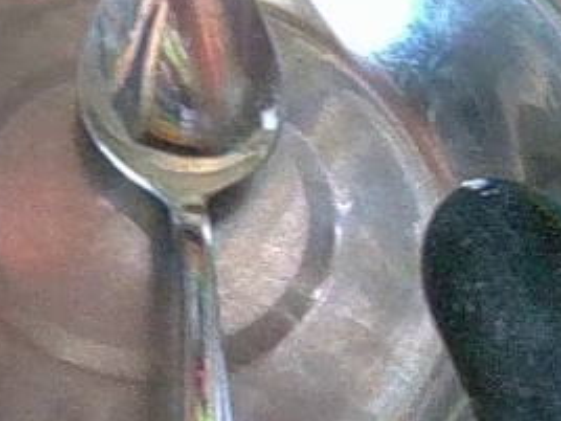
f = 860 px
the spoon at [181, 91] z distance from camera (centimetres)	16
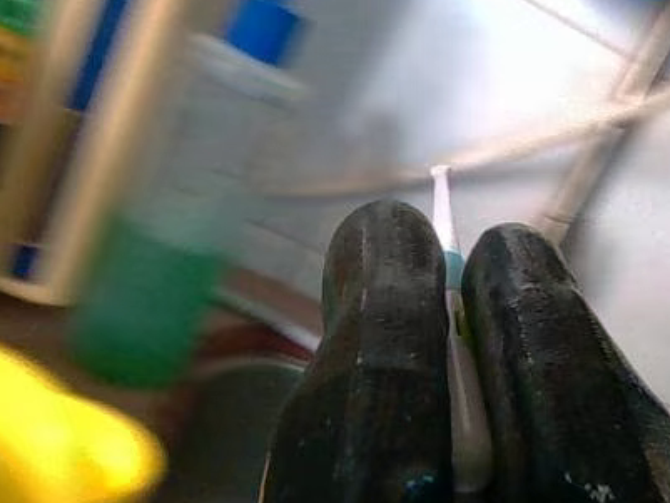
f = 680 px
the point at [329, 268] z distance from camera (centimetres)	9
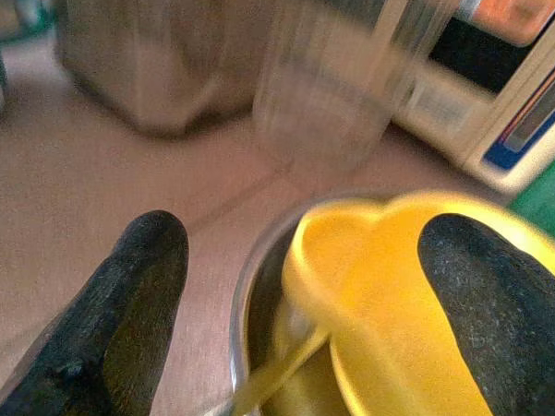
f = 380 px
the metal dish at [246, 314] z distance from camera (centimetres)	13
